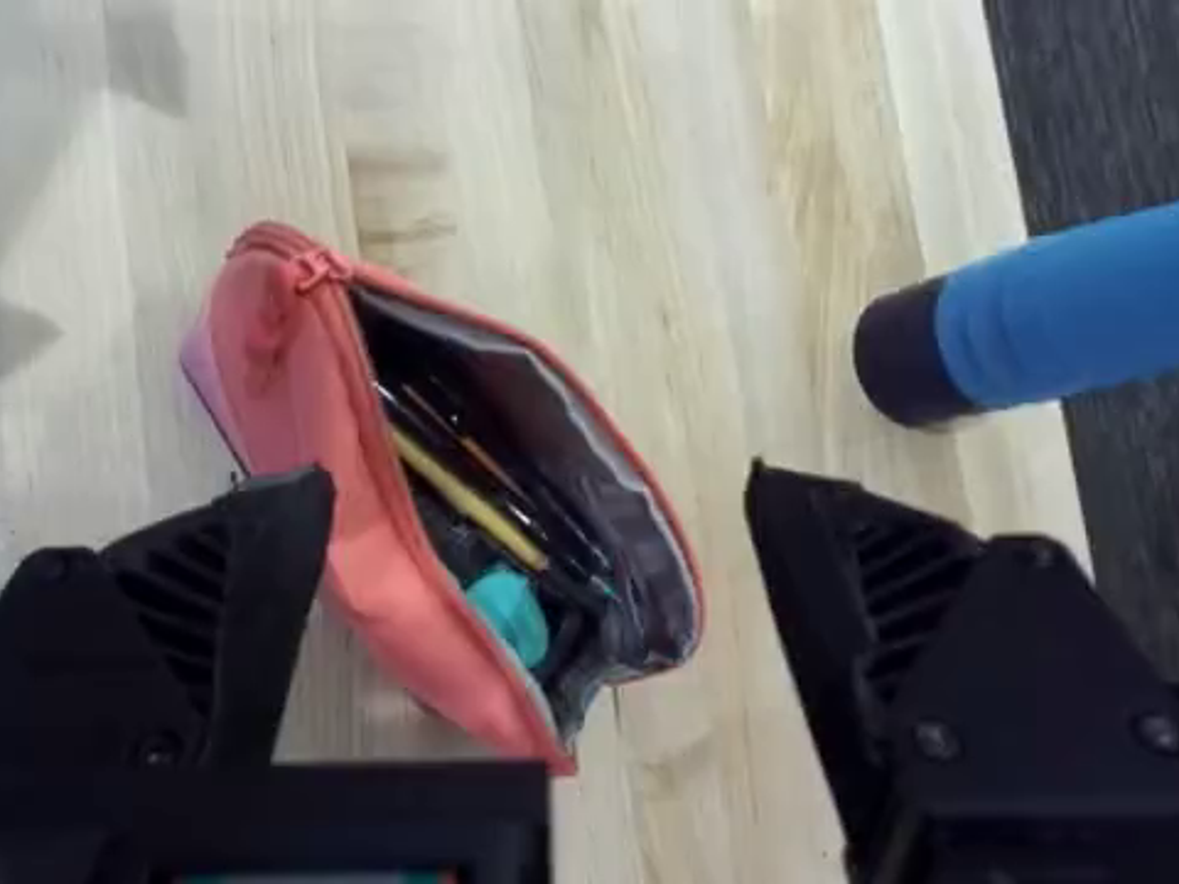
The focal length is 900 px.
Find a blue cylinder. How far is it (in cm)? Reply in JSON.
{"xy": [1116, 305], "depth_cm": 35.6}
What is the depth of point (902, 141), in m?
0.513
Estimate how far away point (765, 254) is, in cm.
46.6
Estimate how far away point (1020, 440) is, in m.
0.515
